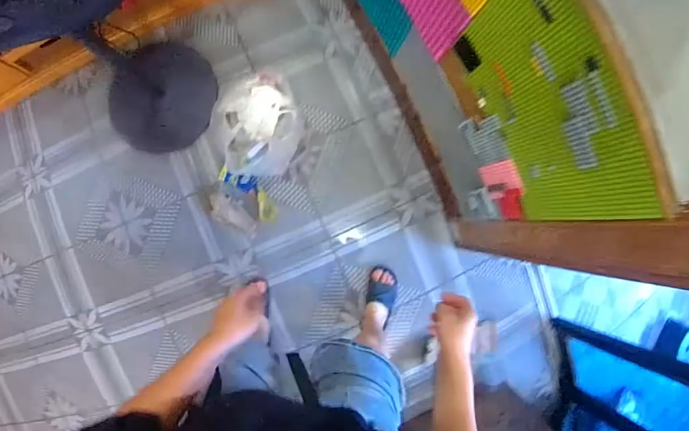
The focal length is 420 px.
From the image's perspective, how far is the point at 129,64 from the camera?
120.5 cm

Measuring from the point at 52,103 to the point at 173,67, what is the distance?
0.497 metres

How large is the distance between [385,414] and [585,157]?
50.7cm

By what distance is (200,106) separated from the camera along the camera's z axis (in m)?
1.215

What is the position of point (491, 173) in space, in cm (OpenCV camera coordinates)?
(34.4, -8.8, 93.4)

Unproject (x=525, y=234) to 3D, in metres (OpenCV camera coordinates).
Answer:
(0.398, 0.050, 0.860)

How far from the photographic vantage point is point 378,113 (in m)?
1.352

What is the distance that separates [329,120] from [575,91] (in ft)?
2.885

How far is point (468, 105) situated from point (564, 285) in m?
0.977

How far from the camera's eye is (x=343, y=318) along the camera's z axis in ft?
4.332

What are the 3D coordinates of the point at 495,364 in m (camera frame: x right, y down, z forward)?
(0.544, 0.527, 1.348)

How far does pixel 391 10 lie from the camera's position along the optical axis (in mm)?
970

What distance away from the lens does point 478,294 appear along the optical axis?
1.372 m

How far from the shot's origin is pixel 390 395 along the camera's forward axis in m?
0.729

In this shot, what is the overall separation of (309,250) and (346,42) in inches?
27.10

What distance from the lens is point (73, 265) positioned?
3.997 feet

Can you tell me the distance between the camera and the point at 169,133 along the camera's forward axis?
1.224 meters
